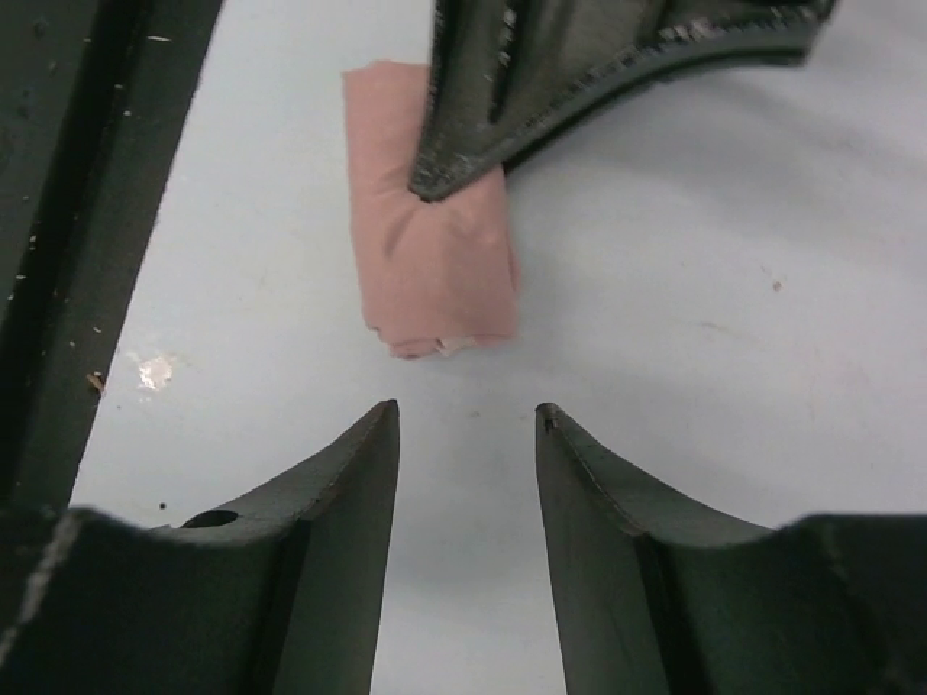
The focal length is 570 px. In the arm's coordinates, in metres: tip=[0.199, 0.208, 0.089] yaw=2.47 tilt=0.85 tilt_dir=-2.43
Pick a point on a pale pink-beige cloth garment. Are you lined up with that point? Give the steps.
Pale pink-beige cloth garment: pixel (436, 261)
Going straight down, the gripper lands at: (428, 382)
Offset right in the image ≈ -0.001 m
Offset up in the image ≈ 0.044 m
Image right, in the arm's axes = (cos(yaw), sin(yaw)) = (cos(2.47), sin(2.47)) = (-0.783, 0.622)
Image up, in the arm's axes = (-sin(yaw), cos(yaw)) = (-0.622, -0.783)
Move = offset right × image right + offset up × image up = -0.001 × (-0.783, 0.622) + 0.044 × (-0.622, -0.783) = (-0.027, -0.035) m
Goal = tip + move = (0.199, 0.208) + (-0.027, -0.035) = (0.172, 0.173) m
Length of the move = √((-0.027)² + (-0.035)²) = 0.044 m
Lined up (within 0.02 m)? 0.044 ≥ 0.02, so no
